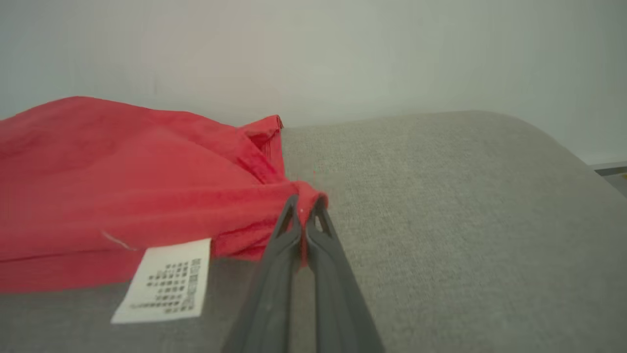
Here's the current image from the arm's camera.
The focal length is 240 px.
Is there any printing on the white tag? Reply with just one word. Yes
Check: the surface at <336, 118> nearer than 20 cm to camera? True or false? False.
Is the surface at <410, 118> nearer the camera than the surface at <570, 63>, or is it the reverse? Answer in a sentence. It looks like the surface at <410, 118> is nearer.
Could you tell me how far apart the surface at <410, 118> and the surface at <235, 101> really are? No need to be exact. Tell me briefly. Estimated: 26 cm.
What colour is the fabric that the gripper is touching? The fabric is red.
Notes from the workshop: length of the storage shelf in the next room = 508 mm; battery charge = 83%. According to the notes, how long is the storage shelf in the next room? The storage shelf in the next room is 508 mm long.
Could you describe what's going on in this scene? A dark two-fingered gripper is at the edge of a piece of red cloth, which lies partly folded on a grey surface. A white tag with dark printing sticks out from the cloth, and a pale wall rises behind it all.
